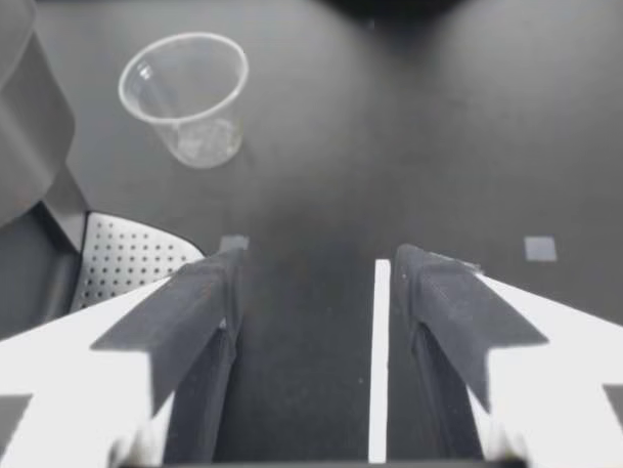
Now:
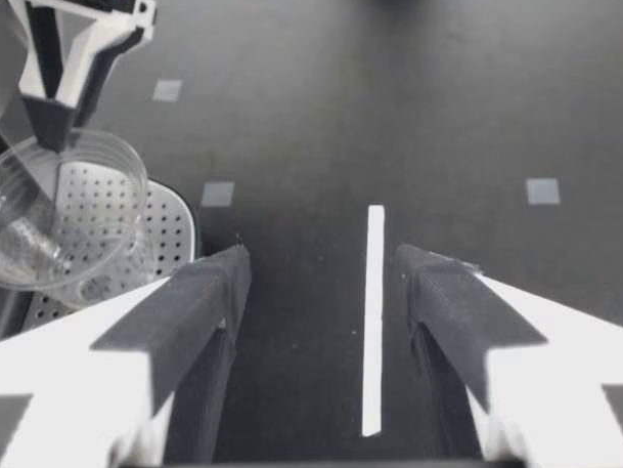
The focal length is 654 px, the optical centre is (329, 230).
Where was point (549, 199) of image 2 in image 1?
[547, 256]
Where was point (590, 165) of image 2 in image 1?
[586, 225]
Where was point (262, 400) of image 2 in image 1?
[272, 445]
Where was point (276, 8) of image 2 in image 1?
[292, 75]
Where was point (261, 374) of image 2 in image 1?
[271, 420]
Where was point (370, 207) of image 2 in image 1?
[377, 261]
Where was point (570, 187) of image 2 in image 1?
[566, 246]
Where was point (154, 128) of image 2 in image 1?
[176, 185]
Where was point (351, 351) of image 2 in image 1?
[357, 399]
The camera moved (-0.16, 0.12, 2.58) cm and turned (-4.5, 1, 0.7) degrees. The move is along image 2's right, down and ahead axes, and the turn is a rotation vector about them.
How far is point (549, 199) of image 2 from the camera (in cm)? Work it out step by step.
Match in image 1: (547, 256)
Lens distortion: small
Corrected for the turn = (547, 256) rotated by (4.5, -1, -0.7) degrees = (534, 202)
Disparity in x = 534 - 549 = -15 px
Pixels from centre = 534 - 329 = 205 px
Depth = (focal length * move right - pixels from centre * move ahead) / disparity = (654 * (-0.16) - 205 * 2.58) / (-15) = (-104.64 - 528.9) / (-15) = -633.54 / (-15) = 42.2 cm
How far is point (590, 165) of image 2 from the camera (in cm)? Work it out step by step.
Match in image 1: (586, 225)
Lens distortion: small
Corrected for the turn = (586, 225) rotated by (4.5, -1, -0.7) degrees = (573, 171)
Disparity in x = 573 - 590 = -17 px
Pixels from centre = 573 - 329 = 244 px
Depth = (focal length * move right - pixels from centre * move ahead) / disparity = (654 * (-0.16) - 244 * 2.58) / (-17) = (-104.64 - 629.52) / (-17) = -734.16 / (-17) = 43.2 cm
